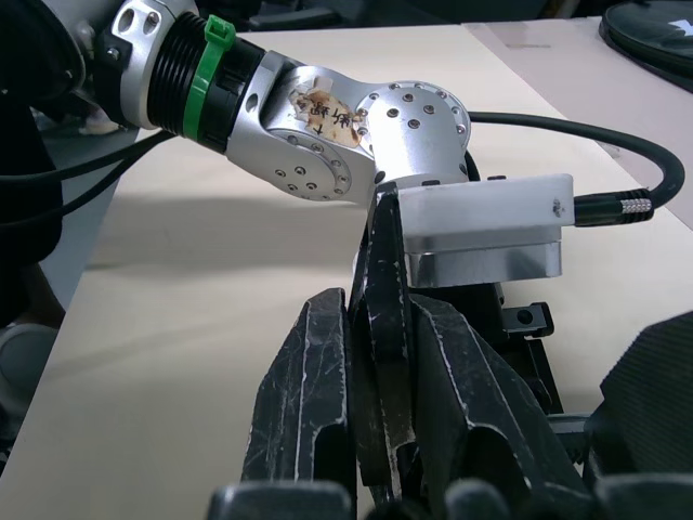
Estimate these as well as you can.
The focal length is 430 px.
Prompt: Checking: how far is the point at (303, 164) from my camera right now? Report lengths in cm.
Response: roughly 20 cm

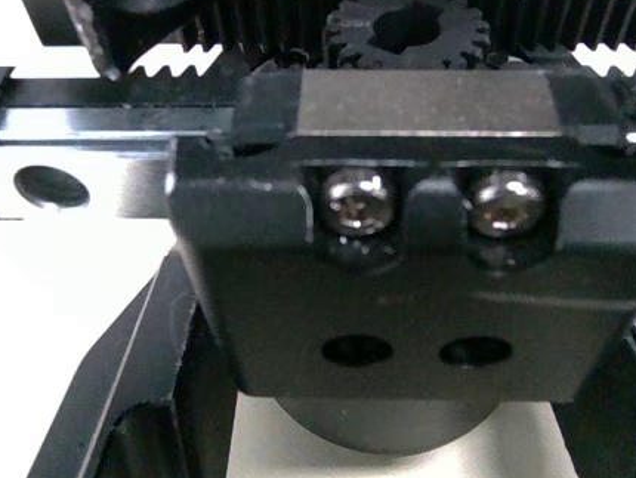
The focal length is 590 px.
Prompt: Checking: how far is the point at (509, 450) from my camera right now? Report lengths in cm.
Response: roughly 9 cm

